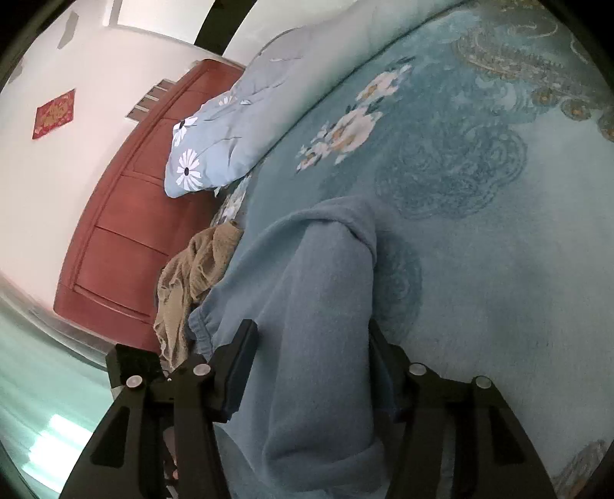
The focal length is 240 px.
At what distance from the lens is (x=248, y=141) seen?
1.909ft

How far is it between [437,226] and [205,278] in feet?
1.497

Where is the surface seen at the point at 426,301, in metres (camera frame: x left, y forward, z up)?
(-0.060, 0.107, -0.018)

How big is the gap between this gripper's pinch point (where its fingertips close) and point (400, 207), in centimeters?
9.7

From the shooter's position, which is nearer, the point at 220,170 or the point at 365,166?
the point at 365,166

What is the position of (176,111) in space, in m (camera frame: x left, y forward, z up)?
(0.678, 0.908, 0.802)

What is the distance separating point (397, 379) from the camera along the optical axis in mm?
73

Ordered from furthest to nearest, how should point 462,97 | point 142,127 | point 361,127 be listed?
point 142,127, point 361,127, point 462,97

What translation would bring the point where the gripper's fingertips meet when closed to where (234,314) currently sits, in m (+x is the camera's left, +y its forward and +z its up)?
(0.063, 0.065, -0.006)

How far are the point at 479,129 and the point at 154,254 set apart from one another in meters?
1.011

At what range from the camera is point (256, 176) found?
55.9 centimetres

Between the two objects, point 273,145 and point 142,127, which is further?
point 142,127

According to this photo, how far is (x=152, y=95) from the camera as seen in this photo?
0.928 m

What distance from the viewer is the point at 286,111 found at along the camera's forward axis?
1.462 ft

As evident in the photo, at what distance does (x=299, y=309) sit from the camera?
0.109 metres

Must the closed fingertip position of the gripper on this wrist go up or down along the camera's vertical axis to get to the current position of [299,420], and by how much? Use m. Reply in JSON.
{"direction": "down", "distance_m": 0.027}

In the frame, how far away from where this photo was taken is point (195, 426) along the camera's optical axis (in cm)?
5.0

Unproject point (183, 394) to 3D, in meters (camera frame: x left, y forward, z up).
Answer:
(0.041, 0.063, -0.043)

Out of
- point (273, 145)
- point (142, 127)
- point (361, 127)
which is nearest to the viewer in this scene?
point (361, 127)

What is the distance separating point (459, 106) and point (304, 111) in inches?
15.21

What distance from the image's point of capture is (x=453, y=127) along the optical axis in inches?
4.77

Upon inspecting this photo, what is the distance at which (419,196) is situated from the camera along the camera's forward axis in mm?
134

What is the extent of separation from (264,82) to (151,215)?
0.696 metres

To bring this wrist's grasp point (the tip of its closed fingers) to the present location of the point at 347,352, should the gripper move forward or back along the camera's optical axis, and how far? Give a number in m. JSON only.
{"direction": "back", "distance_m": 0.035}

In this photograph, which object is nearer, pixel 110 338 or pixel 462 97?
pixel 462 97

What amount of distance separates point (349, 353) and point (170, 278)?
20.93 inches

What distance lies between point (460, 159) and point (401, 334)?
109 mm
